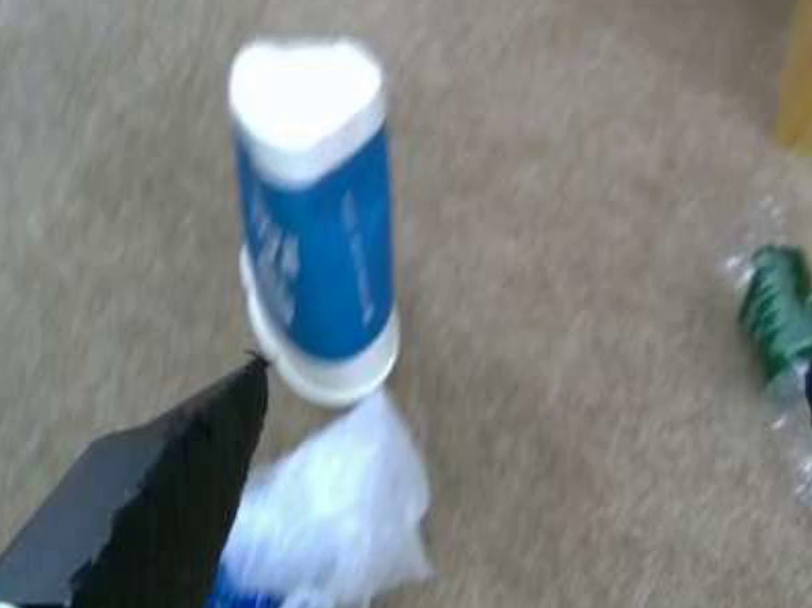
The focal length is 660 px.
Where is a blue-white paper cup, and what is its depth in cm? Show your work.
Pixel: (316, 252)
Endpoints: (242, 228), (394, 216)
Apparent size = √((394 − 242)² + (228 − 216)²) = 152 px
Physical size ≈ 7.0 cm
Distance from the camera = focal length × physical size / apparent size = 660 × 7.0 / 152 = 30.4 cm
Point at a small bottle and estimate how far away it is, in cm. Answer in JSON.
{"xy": [788, 319], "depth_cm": 36.7}
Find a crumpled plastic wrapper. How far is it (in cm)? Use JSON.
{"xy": [295, 564], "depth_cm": 25.6}
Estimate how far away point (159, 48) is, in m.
0.44
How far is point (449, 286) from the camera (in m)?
0.40
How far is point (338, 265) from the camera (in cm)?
30.4
